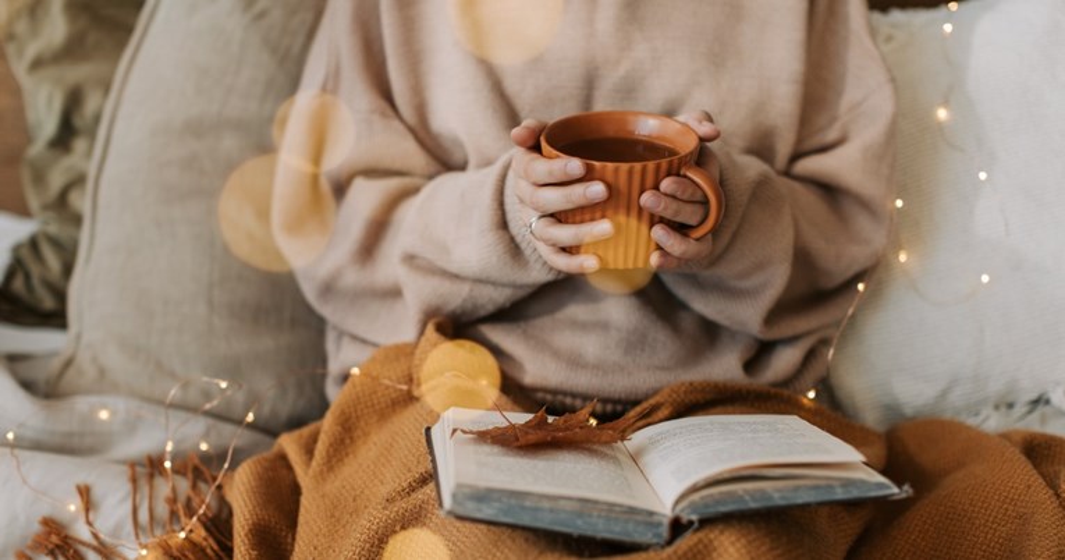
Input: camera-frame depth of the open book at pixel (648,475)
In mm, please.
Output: 722 millimetres.
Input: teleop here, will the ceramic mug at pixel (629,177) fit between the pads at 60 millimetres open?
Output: No.
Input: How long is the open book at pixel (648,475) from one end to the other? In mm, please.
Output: Maybe 228 millimetres.
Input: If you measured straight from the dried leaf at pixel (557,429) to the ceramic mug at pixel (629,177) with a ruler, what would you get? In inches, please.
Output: My estimate is 5.6 inches.
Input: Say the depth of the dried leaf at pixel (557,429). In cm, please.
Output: Roughly 73.7 centimetres.
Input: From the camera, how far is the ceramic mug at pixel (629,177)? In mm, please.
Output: The camera is 728 millimetres from the ceramic mug at pixel (629,177).
